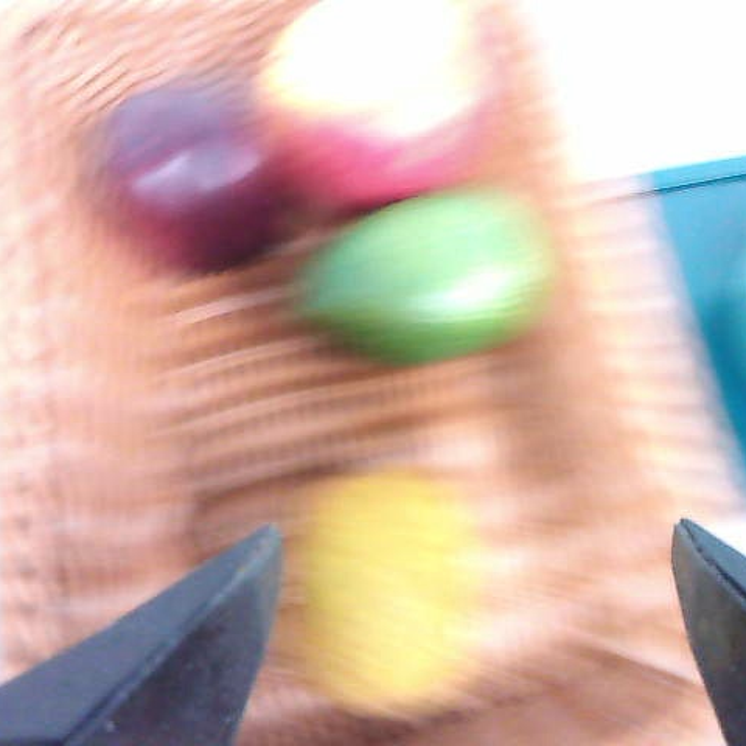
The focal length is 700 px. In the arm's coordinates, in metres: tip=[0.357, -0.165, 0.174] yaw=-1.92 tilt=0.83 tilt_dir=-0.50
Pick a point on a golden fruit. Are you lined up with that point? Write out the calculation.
Golden fruit: at (387, 583)
Spot straight below the gripper: (432, 618)
Offset right in the image ≈ -0.014 m
Offset up in the image ≈ 0.008 m
Image right, in the arm's axes = (cos(yaw), sin(yaw)) = (cos(-1.92), sin(-1.92)) = (-0.342, -0.940)
Image up, in the arm's axes = (-sin(yaw), cos(yaw)) = (0.940, -0.342)
Move = offset right × image right + offset up × image up = -0.014 × (-0.342, -0.940) + 0.008 × (0.940, -0.342) = (0.012, 0.010) m
Goal = tip + move = (0.357, -0.165) + (0.012, 0.010) = (0.369, -0.155) m
Length of the move = √(0.012² + 0.010²) = 0.016 m
Lined up (within 0.02 m)? 0.016 < 0.02, so yes
